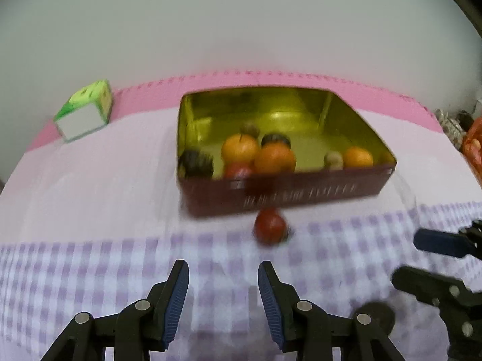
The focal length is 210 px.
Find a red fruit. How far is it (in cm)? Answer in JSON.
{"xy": [270, 226], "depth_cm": 16.3}
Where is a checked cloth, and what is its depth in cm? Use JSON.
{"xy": [86, 270], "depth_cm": 16.9}
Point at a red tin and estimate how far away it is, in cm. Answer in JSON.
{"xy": [289, 192], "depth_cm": 17.7}
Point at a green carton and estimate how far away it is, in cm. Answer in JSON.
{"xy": [86, 113], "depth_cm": 28.2}
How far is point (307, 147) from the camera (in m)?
0.249
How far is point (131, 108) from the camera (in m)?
0.347
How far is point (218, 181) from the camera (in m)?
0.158
